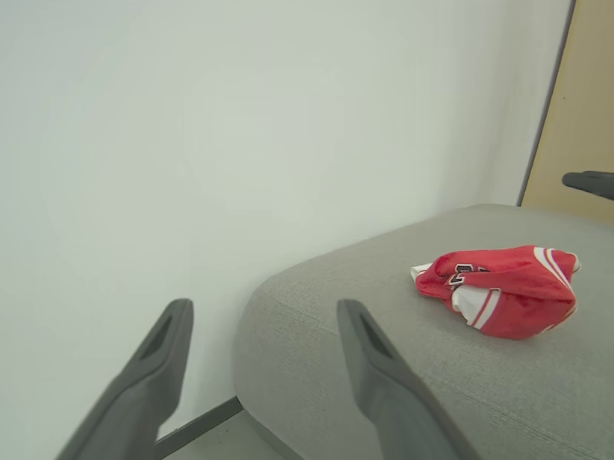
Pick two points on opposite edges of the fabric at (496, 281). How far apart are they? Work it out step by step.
True size ~ 9.9 cm
Edges: (493, 249), (501, 336)
Size in pixels = sqrt((501 - 493)**2 + (336 - 249)**2) = 87 px
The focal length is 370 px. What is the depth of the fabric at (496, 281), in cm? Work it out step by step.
Distance from the camera = focal length * true size / size in pixels = 370 * 9.9 / 87 = 42.1 cm
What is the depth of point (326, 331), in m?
0.476
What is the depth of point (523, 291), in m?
0.375
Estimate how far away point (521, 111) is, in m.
1.333
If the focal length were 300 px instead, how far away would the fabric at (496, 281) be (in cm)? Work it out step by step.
Distance from the camera = focal length * true size / size in pixels = 300 * 9.9 / 87 = 34.1 cm
